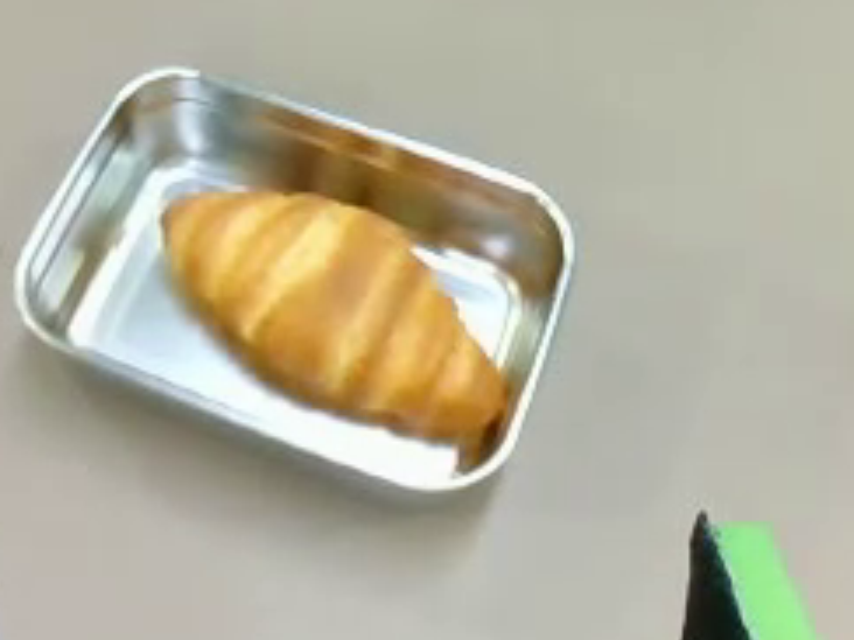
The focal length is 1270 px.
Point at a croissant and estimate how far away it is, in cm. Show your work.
Pixel: (316, 288)
Edges: (222, 194), (467, 439)
Apparent size = √((467 − 222)² + (439 − 194)²) = 346 px
True size ≈ 13.1 cm
Distance = focal length × true size / apparent size = 1270 × 13.1 / 346 = 48.1 cm
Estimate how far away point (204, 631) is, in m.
0.434
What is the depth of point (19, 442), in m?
0.467
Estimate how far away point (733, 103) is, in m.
0.563
